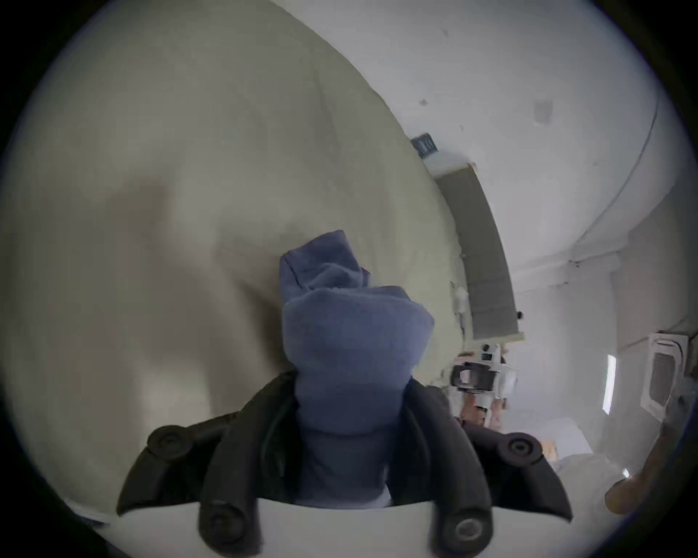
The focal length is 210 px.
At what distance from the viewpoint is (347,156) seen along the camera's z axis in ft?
0.88

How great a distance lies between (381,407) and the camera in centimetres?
7.3

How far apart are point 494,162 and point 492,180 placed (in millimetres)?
226

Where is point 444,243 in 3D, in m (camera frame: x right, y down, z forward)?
(0.415, -0.160, 0.831)

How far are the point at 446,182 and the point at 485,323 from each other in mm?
955

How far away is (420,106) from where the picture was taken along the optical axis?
2.634 ft

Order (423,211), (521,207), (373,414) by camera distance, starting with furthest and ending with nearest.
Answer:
(521,207) > (423,211) > (373,414)

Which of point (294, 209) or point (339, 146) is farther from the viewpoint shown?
point (339, 146)

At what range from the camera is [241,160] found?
12.7 centimetres

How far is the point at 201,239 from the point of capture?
10.0 cm

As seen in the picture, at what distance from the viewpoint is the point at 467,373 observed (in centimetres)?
30.4

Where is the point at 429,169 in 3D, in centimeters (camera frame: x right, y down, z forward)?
(58.2, -80.9, 129.9)

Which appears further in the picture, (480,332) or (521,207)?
(521,207)

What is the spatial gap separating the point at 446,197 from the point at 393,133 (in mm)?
775

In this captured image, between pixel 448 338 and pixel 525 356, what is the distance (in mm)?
5037

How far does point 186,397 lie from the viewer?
75 mm

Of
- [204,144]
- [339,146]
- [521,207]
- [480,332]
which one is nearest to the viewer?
[204,144]

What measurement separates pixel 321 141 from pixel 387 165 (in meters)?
0.25

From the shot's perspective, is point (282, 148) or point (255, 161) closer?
point (255, 161)

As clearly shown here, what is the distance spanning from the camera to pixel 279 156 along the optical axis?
0.526 ft

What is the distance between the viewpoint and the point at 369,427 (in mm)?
70

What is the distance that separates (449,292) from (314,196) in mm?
678

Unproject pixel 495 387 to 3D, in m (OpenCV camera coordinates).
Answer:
(0.260, 0.192, 0.275)
